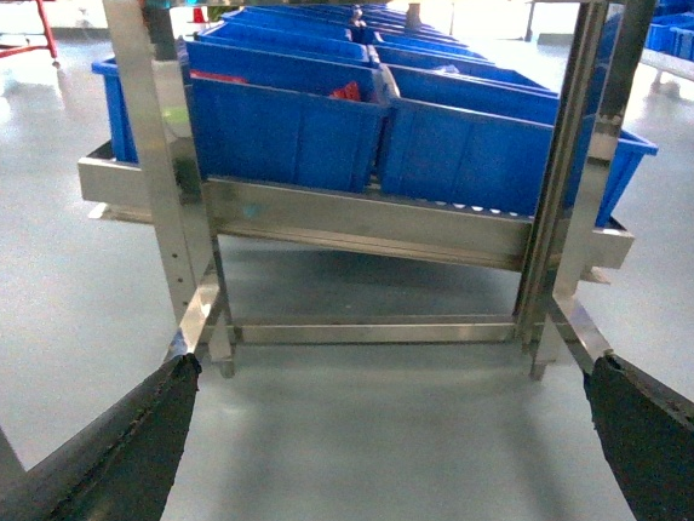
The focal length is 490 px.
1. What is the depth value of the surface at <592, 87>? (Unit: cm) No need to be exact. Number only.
65
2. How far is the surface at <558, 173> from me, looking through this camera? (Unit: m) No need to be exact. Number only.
0.76
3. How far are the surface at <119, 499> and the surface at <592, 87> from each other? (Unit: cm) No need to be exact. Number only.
73
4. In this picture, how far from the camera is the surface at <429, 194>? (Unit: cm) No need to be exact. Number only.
90
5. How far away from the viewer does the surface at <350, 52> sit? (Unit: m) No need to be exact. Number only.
1.44
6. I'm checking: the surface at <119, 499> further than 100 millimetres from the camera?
no
